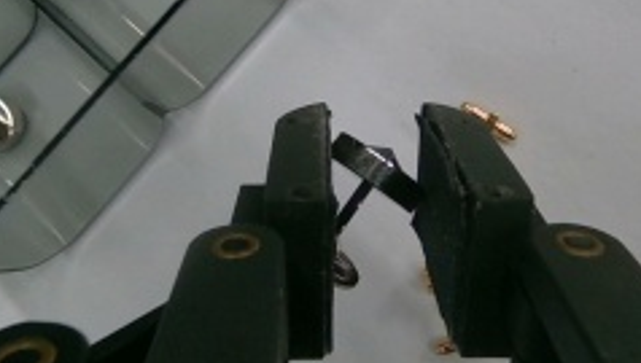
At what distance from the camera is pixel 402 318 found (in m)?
0.16

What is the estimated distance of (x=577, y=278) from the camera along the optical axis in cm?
6.6

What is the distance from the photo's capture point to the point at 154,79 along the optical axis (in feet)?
0.55

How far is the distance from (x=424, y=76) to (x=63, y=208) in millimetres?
111

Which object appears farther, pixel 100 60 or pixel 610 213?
pixel 100 60

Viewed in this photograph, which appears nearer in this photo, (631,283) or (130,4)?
(631,283)

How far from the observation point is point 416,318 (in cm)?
16.1

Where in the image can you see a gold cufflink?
(491, 122)

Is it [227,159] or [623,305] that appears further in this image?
[227,159]

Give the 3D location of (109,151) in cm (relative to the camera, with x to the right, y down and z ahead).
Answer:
(-6.3, -0.9, 17.6)

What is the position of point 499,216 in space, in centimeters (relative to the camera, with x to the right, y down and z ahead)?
(2.3, 0.4, 7.4)

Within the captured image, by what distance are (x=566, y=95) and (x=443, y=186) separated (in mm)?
96

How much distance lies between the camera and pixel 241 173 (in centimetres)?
17.5

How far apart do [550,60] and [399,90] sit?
0.04 meters

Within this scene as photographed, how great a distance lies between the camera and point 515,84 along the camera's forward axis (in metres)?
0.17

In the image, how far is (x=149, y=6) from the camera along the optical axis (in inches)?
7.30

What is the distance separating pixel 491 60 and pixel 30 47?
147 millimetres

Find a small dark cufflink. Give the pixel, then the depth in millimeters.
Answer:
[373,170], 95 millimeters

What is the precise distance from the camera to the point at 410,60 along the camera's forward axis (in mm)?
171
